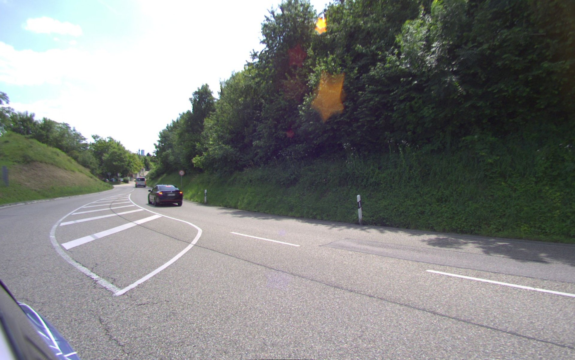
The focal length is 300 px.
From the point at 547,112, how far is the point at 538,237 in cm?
457

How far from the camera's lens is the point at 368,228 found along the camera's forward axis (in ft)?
36.0

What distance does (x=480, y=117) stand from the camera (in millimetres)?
11095

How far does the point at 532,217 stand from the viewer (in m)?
8.38

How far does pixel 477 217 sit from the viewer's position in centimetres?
926

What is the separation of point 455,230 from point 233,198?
14.6 meters

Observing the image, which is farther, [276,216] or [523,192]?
[276,216]

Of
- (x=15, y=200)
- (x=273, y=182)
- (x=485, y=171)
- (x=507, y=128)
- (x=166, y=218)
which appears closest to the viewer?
(x=485, y=171)

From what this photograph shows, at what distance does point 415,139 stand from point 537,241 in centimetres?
606

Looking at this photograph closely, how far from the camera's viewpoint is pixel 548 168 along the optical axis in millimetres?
8924

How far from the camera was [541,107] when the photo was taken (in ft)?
33.4

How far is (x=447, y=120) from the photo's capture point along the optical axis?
458 inches

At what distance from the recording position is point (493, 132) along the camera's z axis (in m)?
11.2

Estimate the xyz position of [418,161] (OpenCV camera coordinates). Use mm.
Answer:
(5257, -651, 11609)

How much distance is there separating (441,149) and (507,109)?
2.50 m

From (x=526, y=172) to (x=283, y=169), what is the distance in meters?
11.9

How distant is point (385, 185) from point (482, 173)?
133 inches

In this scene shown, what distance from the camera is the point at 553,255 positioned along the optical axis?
6518 millimetres

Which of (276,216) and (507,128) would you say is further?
(276,216)

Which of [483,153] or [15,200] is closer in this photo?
[483,153]

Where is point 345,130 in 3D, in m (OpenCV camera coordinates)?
(3.07, -2.32, 14.71)

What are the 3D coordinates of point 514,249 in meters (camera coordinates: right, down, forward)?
(5.60, 1.67, 7.24)

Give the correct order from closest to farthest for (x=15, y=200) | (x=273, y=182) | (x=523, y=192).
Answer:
(x=523, y=192) < (x=273, y=182) < (x=15, y=200)
